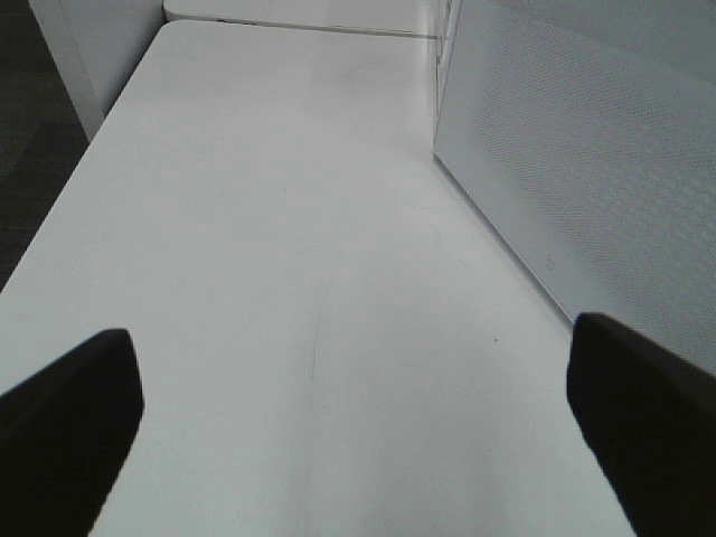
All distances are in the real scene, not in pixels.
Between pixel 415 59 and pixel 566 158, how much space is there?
0.353 metres

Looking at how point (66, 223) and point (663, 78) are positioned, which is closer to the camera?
point (663, 78)

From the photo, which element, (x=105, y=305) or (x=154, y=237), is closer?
(x=105, y=305)

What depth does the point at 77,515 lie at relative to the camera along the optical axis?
97 mm

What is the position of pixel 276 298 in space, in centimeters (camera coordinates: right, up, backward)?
(-6.3, -4.3, -43.6)

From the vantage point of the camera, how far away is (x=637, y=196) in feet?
1.077

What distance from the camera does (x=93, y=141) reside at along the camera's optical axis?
0.553 meters

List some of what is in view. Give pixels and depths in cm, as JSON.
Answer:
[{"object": "door", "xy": [593, 168], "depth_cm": 35.5}]

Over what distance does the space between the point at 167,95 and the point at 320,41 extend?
206 mm

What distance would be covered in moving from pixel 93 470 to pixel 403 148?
1.621 feet

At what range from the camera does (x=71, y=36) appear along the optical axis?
523 millimetres

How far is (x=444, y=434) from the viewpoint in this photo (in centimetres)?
36.8

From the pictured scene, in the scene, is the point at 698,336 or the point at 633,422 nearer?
the point at 633,422

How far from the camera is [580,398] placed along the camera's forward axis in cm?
11.8

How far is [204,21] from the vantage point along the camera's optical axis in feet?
2.356

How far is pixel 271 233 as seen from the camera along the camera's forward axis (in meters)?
0.482

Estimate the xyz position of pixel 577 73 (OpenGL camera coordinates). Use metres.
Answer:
(0.137, 0.106, -0.344)

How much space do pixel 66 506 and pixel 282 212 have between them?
41.3 cm
